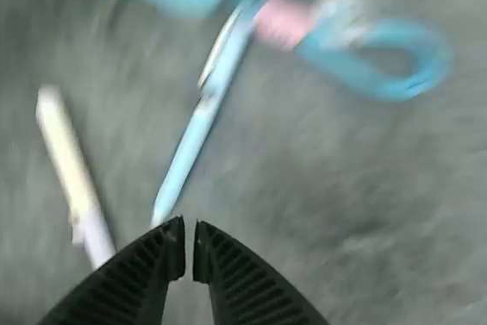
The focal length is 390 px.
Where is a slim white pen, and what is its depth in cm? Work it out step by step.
Location: (91, 232)
Edges: (60, 181), (87, 171)
Span in the image = √((87 − 60)² + (181 − 171)²) = 29 px
Physical span ≈ 1.5 cm
Depth = focal length × physical span / span in the image = 390 × 1.5 / 29 = 20.2 cm
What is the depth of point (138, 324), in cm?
8.5
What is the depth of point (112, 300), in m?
0.091
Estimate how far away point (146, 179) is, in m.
0.214
